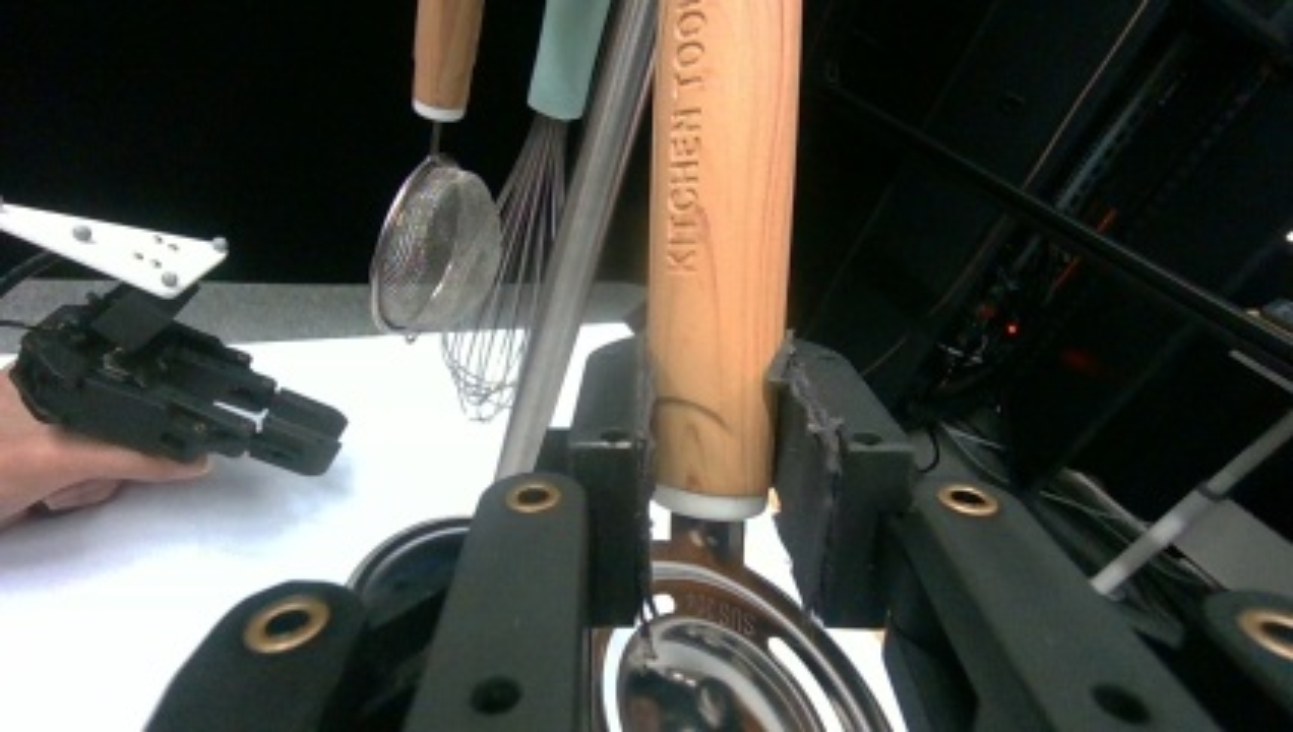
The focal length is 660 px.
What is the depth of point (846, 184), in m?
1.383
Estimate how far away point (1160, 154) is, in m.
1.566
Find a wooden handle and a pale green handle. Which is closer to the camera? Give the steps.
Wooden handle: pixel (730, 38), depth ≈ 9.4 cm
Pale green handle: pixel (571, 47), depth ≈ 23.7 cm
Depths: 9.4 < 23.7
Closer to the camera: wooden handle
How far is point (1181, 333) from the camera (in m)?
1.226
